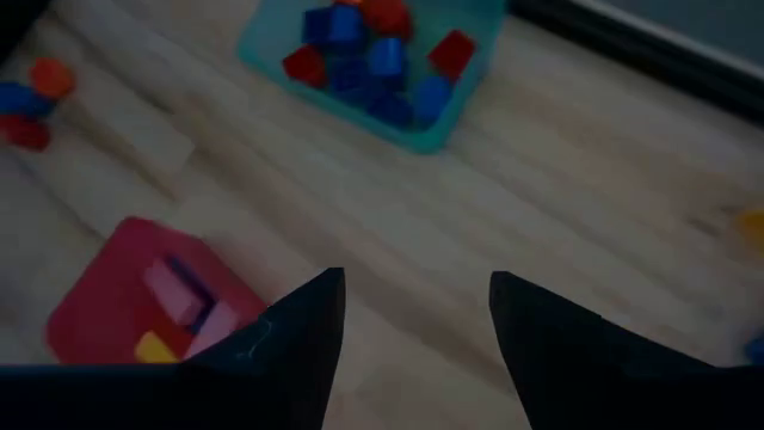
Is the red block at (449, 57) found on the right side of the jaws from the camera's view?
Yes

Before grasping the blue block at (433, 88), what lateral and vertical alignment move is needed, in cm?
right by 2.6 and up by 4.3

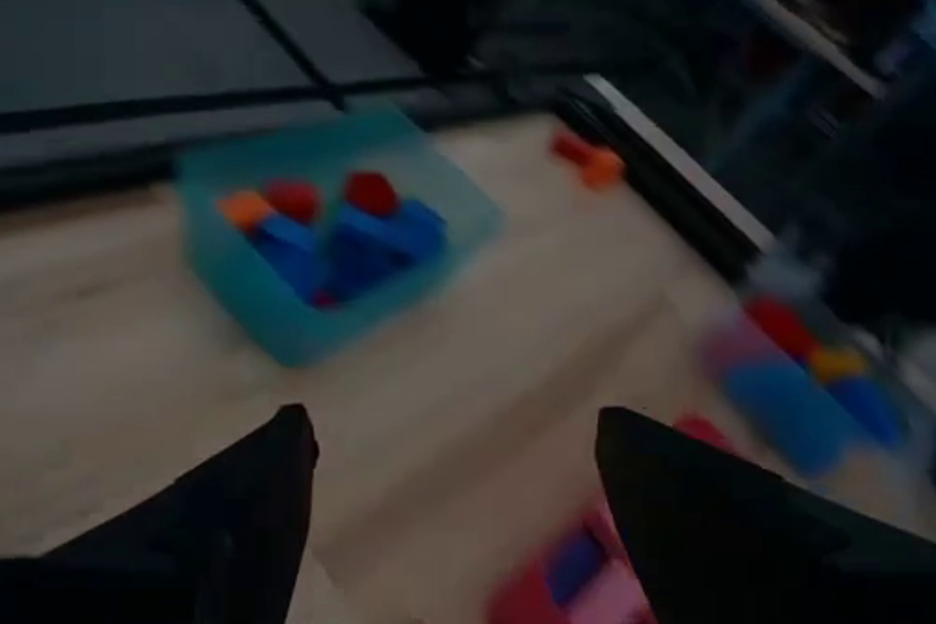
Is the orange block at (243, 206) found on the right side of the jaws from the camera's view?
No

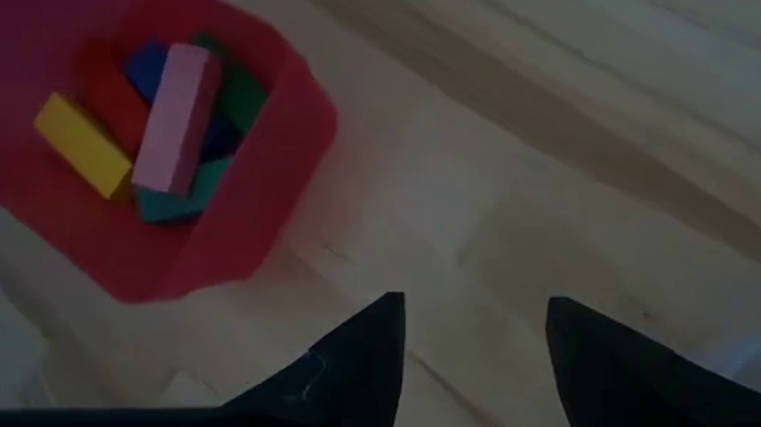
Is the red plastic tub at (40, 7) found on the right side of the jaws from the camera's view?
No

